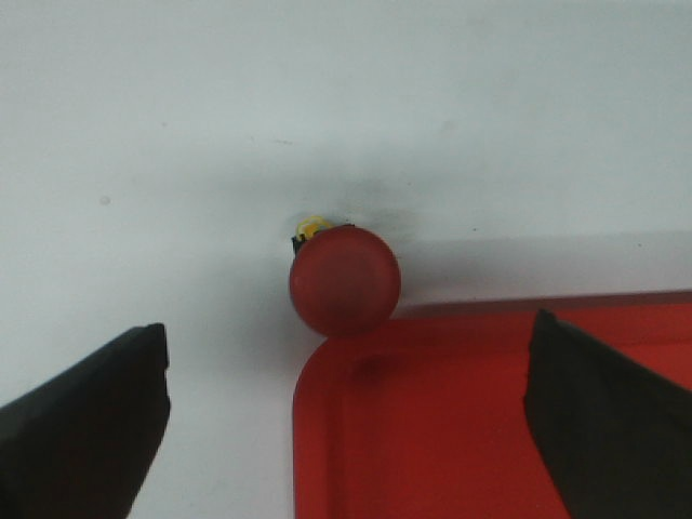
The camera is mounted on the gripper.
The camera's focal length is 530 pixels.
Give me the depth of the surface at (66, 484). (in centimeters) Number only.
7.1
From the camera, how far is the surface at (569, 177), in centimeters? Number only.
26.7
What's the camera's distance to the surface at (496, 249), in centimeters? Number only.
26.0
Straight-line distance, the surface at (83, 117) to the surface at (22, 128), in centimeters? Number only.
2.7
From the camera, how far is the surface at (183, 72), in centimeters? Number only.
24.7
